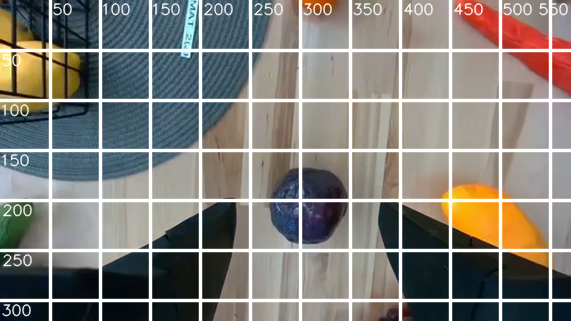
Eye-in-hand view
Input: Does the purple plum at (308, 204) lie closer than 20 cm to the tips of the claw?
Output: Yes.
